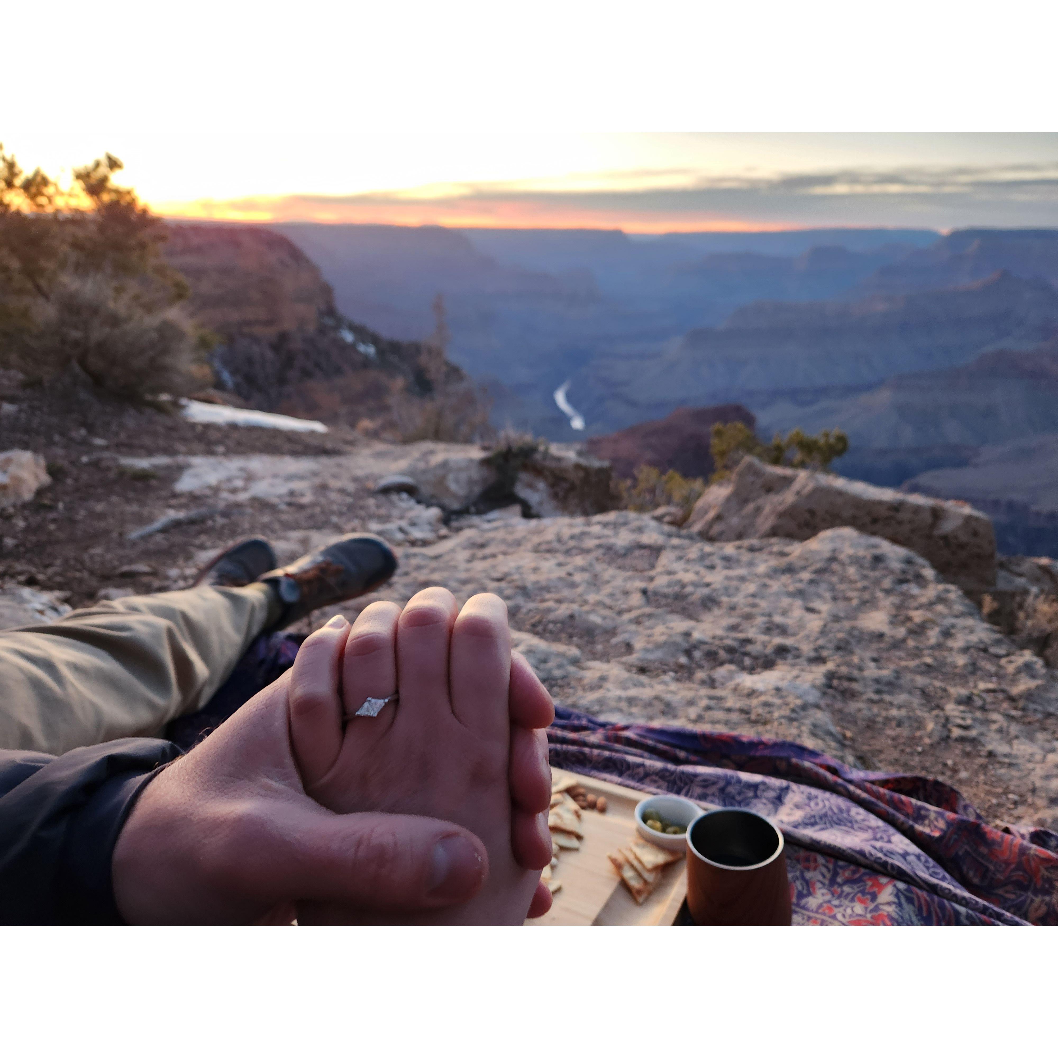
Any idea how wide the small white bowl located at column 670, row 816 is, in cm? 7.0
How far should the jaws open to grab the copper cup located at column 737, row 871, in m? 0.088
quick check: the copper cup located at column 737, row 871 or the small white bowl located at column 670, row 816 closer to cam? copper cup
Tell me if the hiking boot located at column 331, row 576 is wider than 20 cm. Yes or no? No
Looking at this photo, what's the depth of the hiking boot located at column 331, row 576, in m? 1.548
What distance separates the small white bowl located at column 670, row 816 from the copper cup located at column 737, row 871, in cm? 14.7
